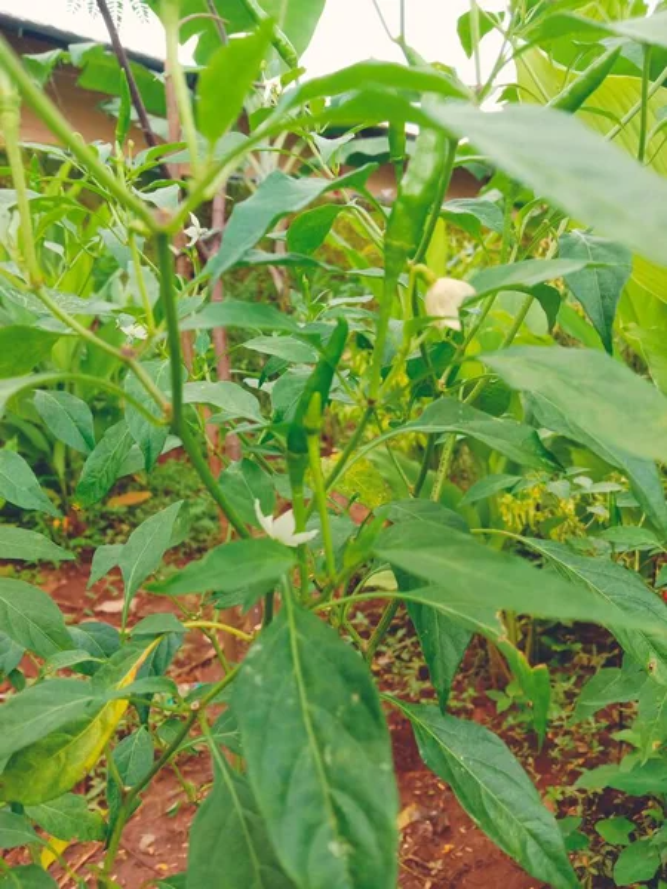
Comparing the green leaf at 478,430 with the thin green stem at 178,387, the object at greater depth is the green leaf.
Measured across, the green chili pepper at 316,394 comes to 0.9 centimeters.
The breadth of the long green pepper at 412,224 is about 1.5 centimeters.
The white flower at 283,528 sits 42.0 centimeters from the camera.
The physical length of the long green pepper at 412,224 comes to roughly 11.0 centimeters.
